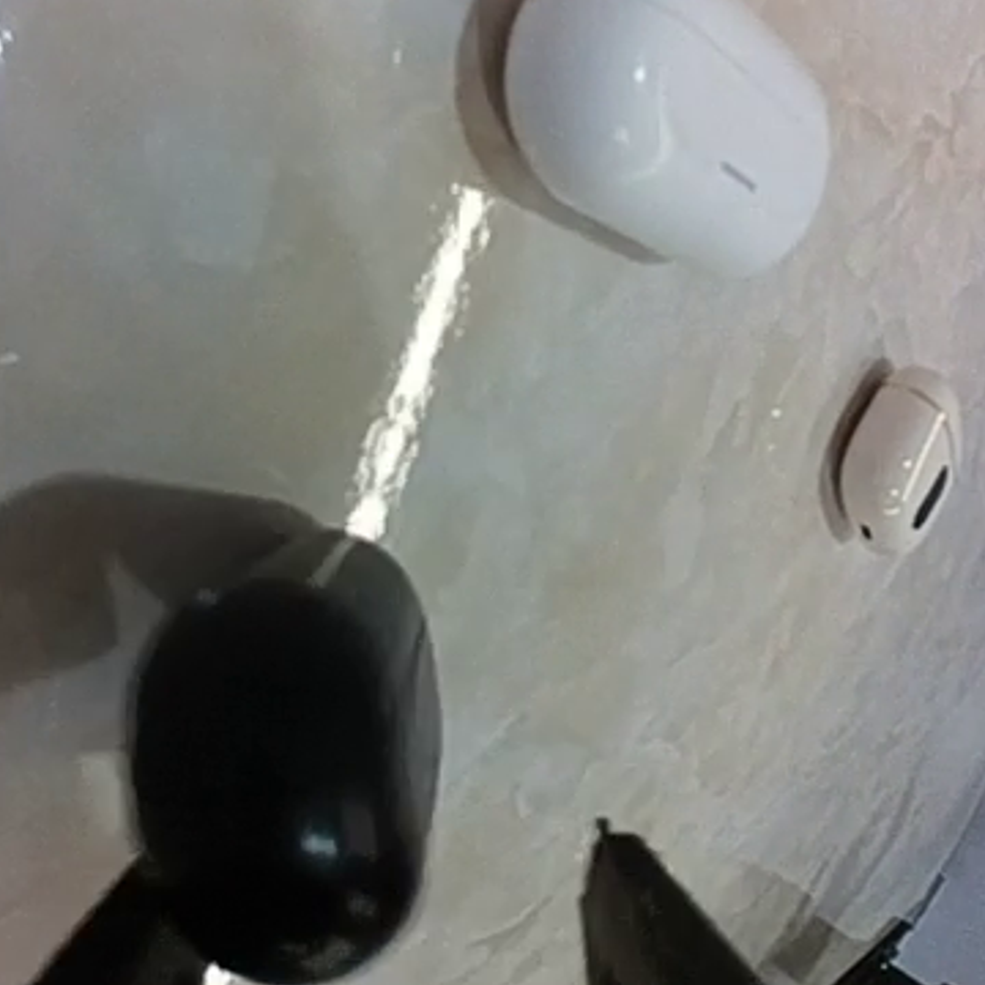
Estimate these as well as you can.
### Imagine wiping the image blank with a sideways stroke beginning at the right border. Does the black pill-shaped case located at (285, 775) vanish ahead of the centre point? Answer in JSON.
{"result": "no"}

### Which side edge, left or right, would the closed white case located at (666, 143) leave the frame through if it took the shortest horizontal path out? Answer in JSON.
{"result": "right"}

